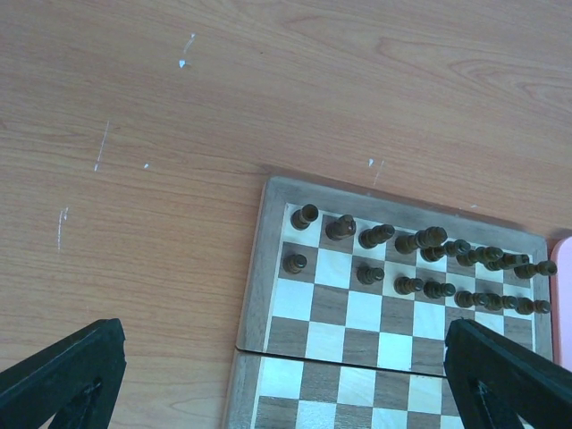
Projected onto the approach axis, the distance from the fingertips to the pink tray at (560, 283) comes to 8.8 in.
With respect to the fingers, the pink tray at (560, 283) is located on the right.
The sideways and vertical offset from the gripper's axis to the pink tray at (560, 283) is 11.2 in right and 5.6 in down.
